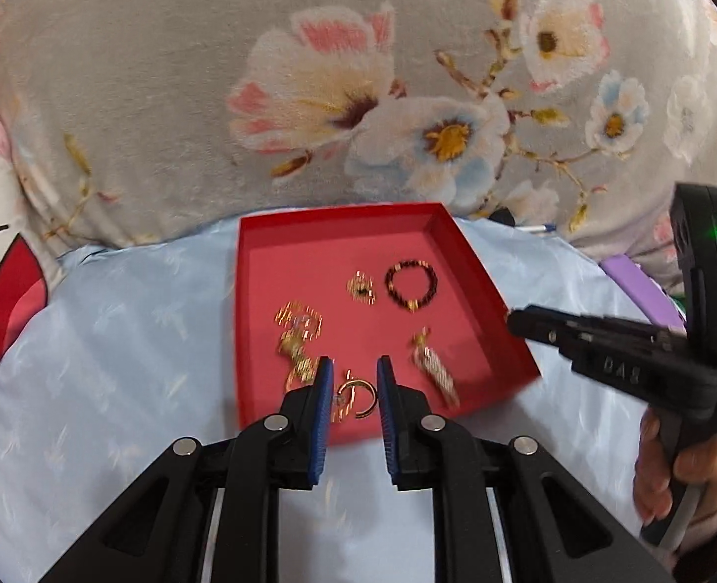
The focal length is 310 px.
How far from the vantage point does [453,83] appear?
0.908 ft

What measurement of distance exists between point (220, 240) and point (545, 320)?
374 mm

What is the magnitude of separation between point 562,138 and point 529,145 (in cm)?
6.3

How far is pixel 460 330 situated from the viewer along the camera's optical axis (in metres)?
0.30

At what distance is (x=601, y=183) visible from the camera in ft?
1.33

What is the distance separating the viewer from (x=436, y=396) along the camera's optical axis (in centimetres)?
25.6

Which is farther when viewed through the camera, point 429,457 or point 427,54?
point 427,54

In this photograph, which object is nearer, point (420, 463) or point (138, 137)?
point (420, 463)

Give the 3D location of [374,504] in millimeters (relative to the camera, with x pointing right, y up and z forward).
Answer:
(12, -160, 188)

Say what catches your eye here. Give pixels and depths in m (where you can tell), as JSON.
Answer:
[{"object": "pale blue cloth", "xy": [105, 360], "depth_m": 0.225}, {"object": "grey floral blanket", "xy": [303, 87], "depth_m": 0.265}, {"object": "gold hoop earring", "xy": [356, 400]}, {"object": "shallow red tray", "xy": [265, 280], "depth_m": 0.321}, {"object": "silvery drop earring", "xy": [435, 368], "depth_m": 0.263}, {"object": "dark beaded bracelet", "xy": [411, 284]}]

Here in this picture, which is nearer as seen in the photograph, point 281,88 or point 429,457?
point 429,457

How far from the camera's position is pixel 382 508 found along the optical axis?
187 millimetres

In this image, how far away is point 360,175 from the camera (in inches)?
14.86

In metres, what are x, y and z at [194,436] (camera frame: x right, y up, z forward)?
(-0.135, -0.121, 0.206)

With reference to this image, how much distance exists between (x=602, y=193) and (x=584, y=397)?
1.312ft

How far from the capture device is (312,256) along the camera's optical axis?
1.149ft

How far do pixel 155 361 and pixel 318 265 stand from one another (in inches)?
8.08

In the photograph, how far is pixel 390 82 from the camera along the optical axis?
10.78 inches
